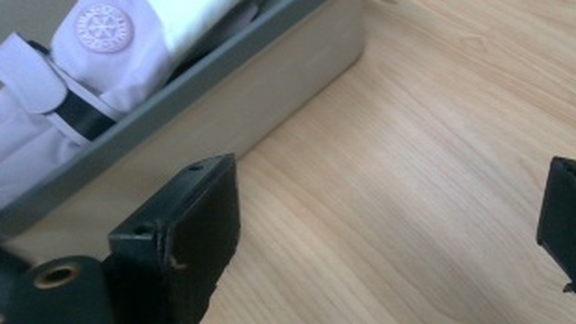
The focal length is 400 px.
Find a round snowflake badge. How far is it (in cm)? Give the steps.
Pixel: (102, 21)
Edges: (104, 4), (104, 52)
Size in the image = 52 - 4 = 48 px
Real size ≈ 2.9 cm
Depth = focal length * real size / size in the image = 400 * 2.9 / 48 = 24.2 cm
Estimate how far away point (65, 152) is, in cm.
21.2
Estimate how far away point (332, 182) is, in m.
0.25
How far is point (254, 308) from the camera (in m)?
0.22
